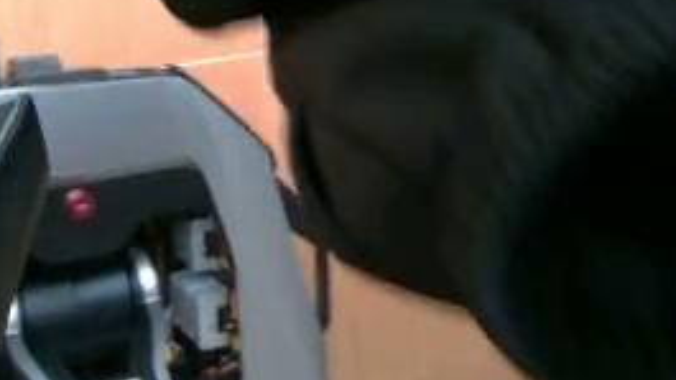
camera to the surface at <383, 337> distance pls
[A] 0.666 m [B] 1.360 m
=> [B] 1.360 m
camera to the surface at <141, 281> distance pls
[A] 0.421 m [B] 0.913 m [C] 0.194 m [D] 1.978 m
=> [B] 0.913 m
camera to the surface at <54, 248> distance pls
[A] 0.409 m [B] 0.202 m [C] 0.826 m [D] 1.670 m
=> [C] 0.826 m
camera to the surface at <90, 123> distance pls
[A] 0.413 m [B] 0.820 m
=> [B] 0.820 m
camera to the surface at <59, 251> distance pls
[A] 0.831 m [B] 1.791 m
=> [A] 0.831 m
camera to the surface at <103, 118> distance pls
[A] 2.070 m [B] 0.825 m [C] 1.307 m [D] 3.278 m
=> [B] 0.825 m
